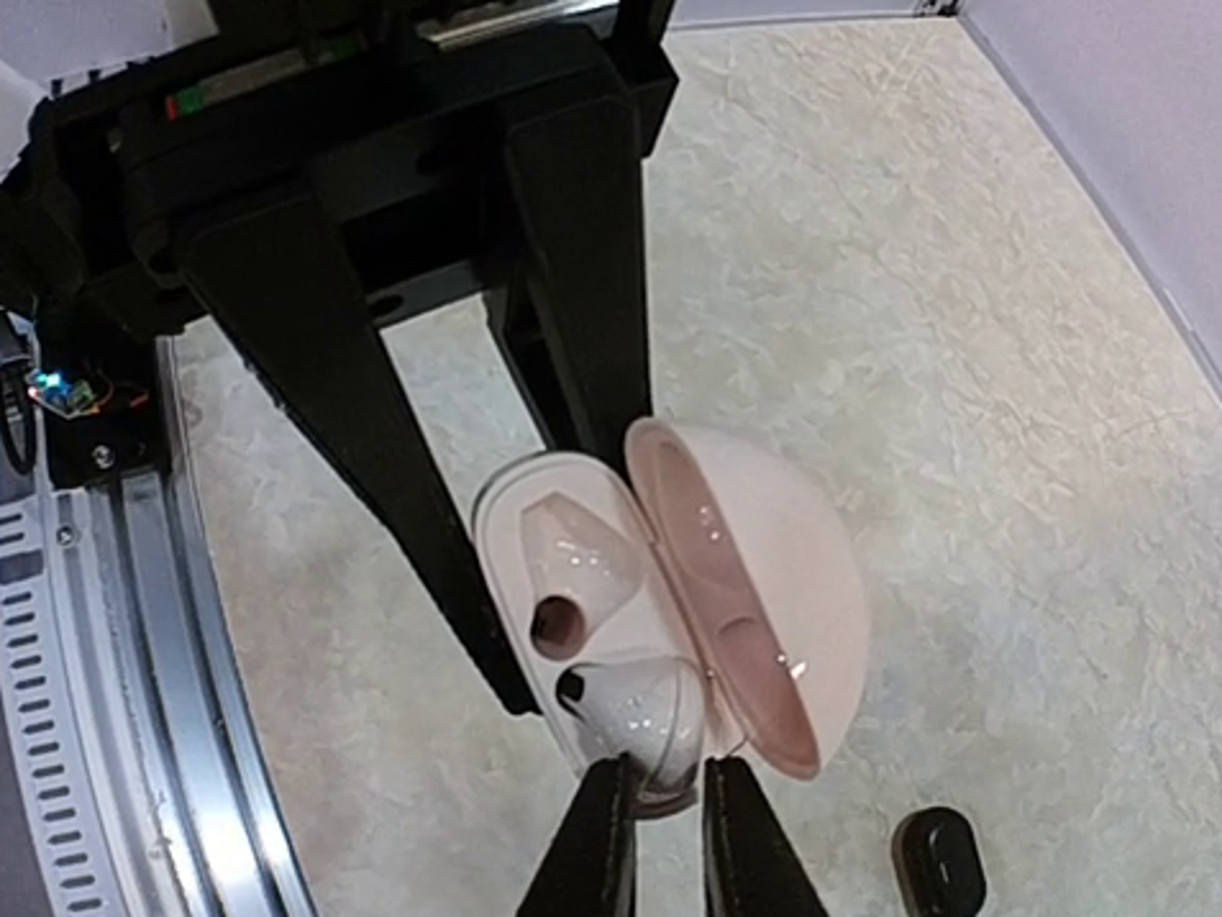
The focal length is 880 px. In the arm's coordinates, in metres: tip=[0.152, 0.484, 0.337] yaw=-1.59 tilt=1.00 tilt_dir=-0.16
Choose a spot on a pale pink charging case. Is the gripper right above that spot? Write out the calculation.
Pale pink charging case: at (718, 567)
Going straight down, the gripper lands at: (667, 795)
Offset right in the image ≈ 0.004 m
Offset up in the image ≈ 0.025 m
Image right, in the arm's axes = (cos(yaw), sin(yaw)) = (cos(-1.59), sin(-1.59)) = (-0.019, -1.000)
Image up, in the arm's axes = (-sin(yaw), cos(yaw)) = (1.000, -0.019)
Move = offset right × image right + offset up × image up = 0.004 × (-0.019, -1.000) + 0.025 × (1.000, -0.019) = (0.025, -0.004) m
New position = tip + move = (0.152, 0.484) + (0.025, -0.004) = (0.177, 0.480) m
Distance to move = √(0.025² + (-0.004)²) = 0.025 m
Lined up (within 0.02 m)? 0.025 ≥ 0.02, so no
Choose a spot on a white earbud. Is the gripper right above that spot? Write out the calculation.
White earbud: at (639, 708)
Going straight down, the gripper lands at: (667, 795)
Offset right in the image ≈ -0.004 m
Offset up in the image ≈ 0.010 m
Image right, in the arm's axes = (cos(yaw), sin(yaw)) = (cos(-1.59), sin(-1.59)) = (-0.019, -1.000)
Image up, in the arm's axes = (-sin(yaw), cos(yaw)) = (1.000, -0.019)
Move = offset right × image right + offset up × image up = -0.004 × (-0.019, -1.000) + 0.010 × (1.000, -0.019) = (0.010, 0.004) m
New position = tip + move = (0.152, 0.484) + (0.010, 0.004) = (0.162, 0.488) m
Distance to move = √(0.010² + 0.004²) = 0.011 m
Lined up (within 0.02 m)? 0.011 < 0.02, so yes
